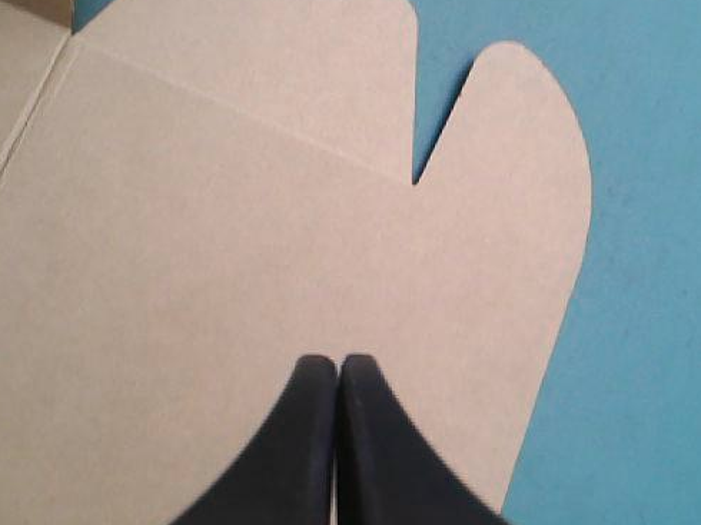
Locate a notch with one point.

column 417, row 175

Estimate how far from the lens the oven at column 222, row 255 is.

I don't see any oven in this image.

